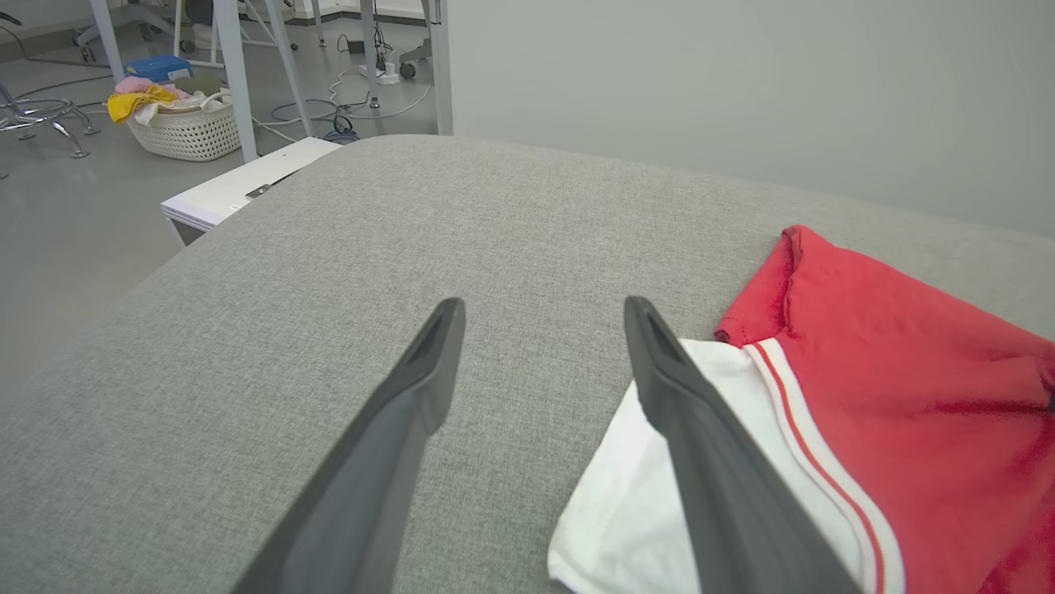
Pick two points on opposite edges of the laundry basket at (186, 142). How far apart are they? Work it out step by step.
Real span: about 13.3 cm
Endpoints: (179, 110), (191, 160)
Span in the image = sqrt((191 - 179)^2 + (160 - 110)^2) = 51 px
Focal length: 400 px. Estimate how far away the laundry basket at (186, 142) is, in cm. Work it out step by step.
Depth = focal length * real span / span in the image = 400 * 13.3 / 51 = 104.3 cm
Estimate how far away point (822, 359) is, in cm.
21.3
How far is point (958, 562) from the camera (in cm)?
14.9
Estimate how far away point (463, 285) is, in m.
0.25
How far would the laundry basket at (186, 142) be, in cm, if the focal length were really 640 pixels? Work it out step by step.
Depth = focal length * real span / span in the image = 640 * 13.3 / 51 = 166.9 cm
